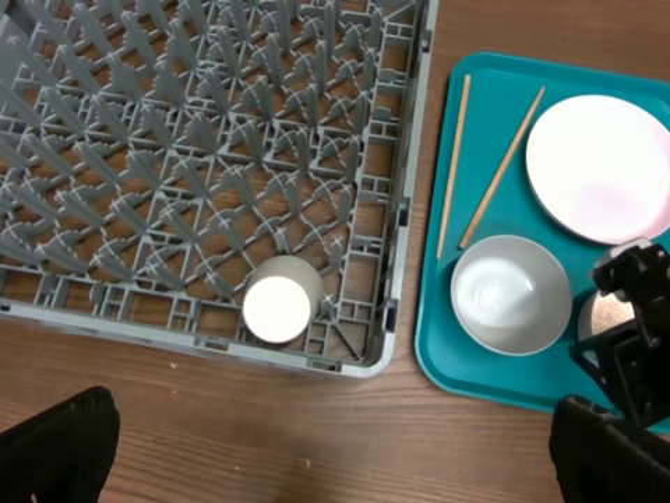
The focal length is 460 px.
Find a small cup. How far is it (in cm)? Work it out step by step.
Pixel: (284, 295)
Opposite edges: (247, 288), (318, 311)
Apparent span = √((318 - 247)² + (311 - 288)²) = 75 px
Real span ≈ 6.2 cm
Depth = focal length · real span / apparent span = 460 · 6.2 / 75 = 38.0 cm
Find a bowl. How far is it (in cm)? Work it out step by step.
Pixel: (510, 287)
Opposite edges: (451, 295), (571, 295)
Apparent span = 571 - 451 = 120 px
Real span ≈ 11.6 cm
Depth = focal length · real span / apparent span = 460 · 11.6 / 120 = 44.5 cm
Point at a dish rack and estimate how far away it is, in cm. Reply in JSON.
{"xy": [175, 141], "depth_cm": 51.3}
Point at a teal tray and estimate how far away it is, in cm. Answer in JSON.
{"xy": [528, 382], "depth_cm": 46.7}
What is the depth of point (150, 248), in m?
0.485
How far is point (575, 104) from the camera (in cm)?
53.2
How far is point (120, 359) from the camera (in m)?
0.465
